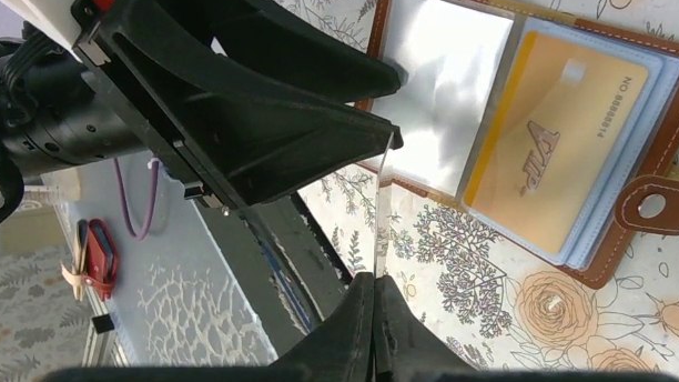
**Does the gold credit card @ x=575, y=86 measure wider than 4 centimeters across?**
Yes

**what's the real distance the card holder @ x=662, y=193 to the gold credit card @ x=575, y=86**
About 5.9 centimeters

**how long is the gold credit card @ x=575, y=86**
About 8.5 centimeters

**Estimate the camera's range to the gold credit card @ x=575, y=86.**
About 19.8 centimeters

